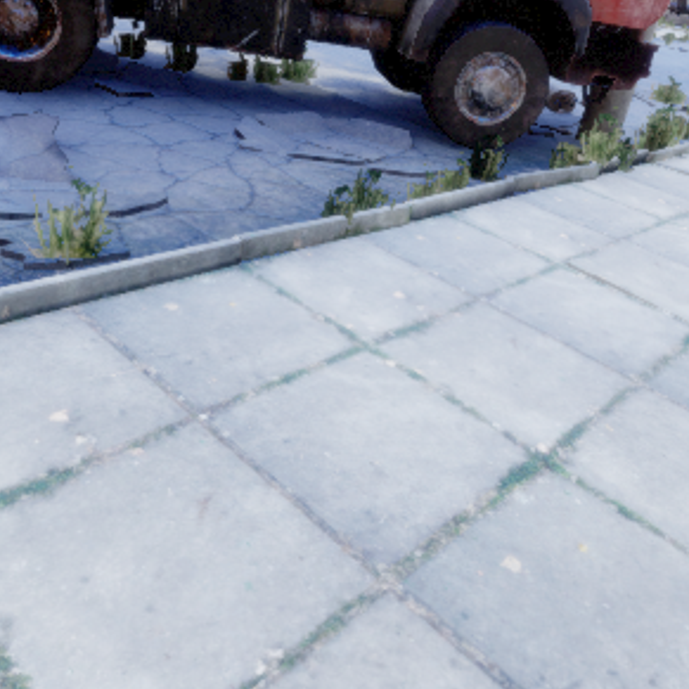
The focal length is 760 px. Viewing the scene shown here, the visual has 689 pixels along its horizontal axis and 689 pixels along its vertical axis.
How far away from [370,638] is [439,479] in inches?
30.4

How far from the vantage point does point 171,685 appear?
7.24ft

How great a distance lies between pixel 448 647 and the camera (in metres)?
2.44

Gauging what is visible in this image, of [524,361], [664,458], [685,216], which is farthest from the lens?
[685,216]

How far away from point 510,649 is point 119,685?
3.60 feet

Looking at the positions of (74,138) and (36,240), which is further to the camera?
(74,138)

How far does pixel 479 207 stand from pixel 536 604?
12.7 ft

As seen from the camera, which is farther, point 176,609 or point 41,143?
point 41,143

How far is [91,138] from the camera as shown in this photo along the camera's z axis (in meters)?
5.79

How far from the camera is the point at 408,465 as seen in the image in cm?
310

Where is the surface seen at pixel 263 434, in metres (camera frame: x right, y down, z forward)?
(-0.31, 0.31, 3.11)

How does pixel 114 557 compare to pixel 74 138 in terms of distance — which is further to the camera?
pixel 74 138

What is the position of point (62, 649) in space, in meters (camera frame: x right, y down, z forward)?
(-0.73, 0.76, 2.24)

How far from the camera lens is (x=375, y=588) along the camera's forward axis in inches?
101

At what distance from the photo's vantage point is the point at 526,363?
393cm

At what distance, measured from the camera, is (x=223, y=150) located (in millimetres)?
6098

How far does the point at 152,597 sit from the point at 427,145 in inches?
229

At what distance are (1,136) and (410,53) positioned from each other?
3.59 m

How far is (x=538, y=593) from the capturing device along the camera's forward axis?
2.67 metres

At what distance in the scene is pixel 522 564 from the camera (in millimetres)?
2758

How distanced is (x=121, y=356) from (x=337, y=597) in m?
1.47

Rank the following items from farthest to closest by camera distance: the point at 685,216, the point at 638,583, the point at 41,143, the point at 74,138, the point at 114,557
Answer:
the point at 685,216
the point at 74,138
the point at 41,143
the point at 638,583
the point at 114,557

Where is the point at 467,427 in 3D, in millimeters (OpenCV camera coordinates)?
(534, 318, 3376)
